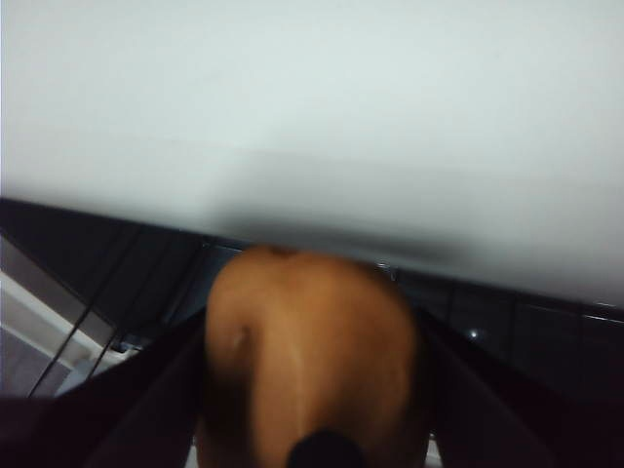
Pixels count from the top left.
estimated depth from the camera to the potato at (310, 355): 7.6 cm
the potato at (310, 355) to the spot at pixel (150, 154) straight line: 4.2 cm
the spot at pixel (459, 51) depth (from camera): 5.4 cm
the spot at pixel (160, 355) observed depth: 9.4 cm
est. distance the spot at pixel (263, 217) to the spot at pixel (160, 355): 4.6 cm
